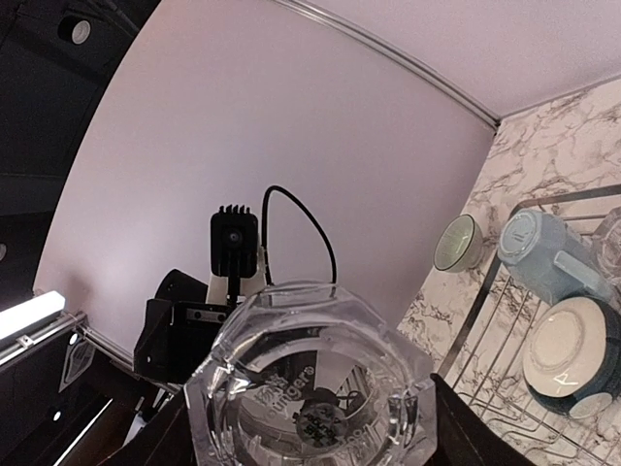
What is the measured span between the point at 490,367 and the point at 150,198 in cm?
77.8

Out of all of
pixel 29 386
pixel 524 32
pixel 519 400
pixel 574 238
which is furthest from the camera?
pixel 29 386

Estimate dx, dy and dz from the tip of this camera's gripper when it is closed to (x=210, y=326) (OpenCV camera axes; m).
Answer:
(-0.075, 0.025, 0.161)

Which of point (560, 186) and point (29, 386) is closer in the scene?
point (560, 186)

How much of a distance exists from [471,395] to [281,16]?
890 mm

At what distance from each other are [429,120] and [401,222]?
0.27 metres

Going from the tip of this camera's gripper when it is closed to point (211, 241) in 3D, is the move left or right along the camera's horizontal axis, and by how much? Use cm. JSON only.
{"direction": "left", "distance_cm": 7.0}

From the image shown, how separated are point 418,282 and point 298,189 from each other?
1.206 feet

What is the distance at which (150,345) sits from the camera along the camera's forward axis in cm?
19.6

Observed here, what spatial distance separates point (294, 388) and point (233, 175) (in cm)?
71.0

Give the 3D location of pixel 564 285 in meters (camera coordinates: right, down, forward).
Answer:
(0.246, 0.052, 0.245)

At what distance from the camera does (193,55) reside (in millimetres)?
736

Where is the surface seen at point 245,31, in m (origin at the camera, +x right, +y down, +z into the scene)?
(-0.145, -0.502, 0.735)

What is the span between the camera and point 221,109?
0.75 metres

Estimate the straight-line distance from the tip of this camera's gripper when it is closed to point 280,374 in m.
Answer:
0.01

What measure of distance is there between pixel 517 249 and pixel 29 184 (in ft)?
9.71

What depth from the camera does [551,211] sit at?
1.319 feet

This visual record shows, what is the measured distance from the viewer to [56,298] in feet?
2.21

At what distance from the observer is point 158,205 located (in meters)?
0.76

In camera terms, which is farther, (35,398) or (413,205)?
(35,398)

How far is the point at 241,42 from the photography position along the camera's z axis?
0.74 metres

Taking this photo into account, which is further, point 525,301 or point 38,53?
point 38,53

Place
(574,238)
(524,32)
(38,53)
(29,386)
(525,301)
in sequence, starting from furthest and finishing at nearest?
(29,386) > (38,53) > (524,32) > (525,301) > (574,238)

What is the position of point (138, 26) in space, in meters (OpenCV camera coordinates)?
(-1.312, -1.625, 2.107)

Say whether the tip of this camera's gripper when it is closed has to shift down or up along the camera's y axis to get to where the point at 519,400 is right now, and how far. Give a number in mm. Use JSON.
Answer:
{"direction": "down", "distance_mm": 146}

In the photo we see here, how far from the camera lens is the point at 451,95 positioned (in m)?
0.74

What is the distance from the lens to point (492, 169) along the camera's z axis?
0.64m
